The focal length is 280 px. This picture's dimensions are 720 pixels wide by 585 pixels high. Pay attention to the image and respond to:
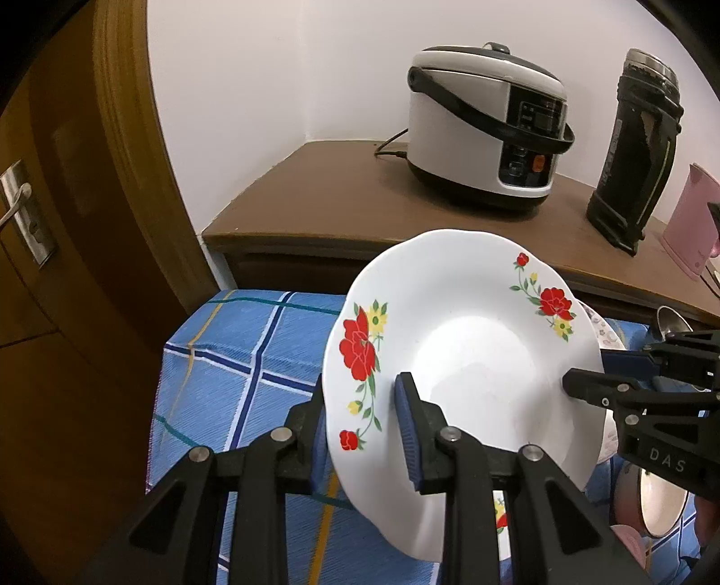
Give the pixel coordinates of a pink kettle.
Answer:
[689, 221]

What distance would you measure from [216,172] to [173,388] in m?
0.24

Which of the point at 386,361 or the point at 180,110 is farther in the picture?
the point at 180,110

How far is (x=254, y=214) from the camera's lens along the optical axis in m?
0.29

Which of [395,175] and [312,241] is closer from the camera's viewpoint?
[312,241]

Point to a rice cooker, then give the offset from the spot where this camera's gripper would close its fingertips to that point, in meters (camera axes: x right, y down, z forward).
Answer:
[486, 126], offset (0.115, -0.203, 0.065)

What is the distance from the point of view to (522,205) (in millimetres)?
261

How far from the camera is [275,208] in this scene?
298mm

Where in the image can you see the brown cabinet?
(324, 203)

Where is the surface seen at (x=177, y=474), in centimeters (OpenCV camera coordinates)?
(-5.1, 4.6, 5.4)

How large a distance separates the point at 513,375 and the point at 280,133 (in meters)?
0.48

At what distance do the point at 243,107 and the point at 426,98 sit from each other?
0.24m

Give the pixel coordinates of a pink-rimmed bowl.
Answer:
(653, 500)

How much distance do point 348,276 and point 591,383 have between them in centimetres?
23.8

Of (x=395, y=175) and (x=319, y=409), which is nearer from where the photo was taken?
(x=319, y=409)

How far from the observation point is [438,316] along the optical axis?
5.52 inches

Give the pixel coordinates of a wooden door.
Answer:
[54,270]

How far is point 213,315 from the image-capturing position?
0.812 feet

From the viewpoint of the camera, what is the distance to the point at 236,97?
25.2 centimetres

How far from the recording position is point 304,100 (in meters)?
0.44

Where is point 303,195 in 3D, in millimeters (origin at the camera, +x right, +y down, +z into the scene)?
(-71, -140, 316)

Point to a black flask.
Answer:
(635,149)

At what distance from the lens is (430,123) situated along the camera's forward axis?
238mm
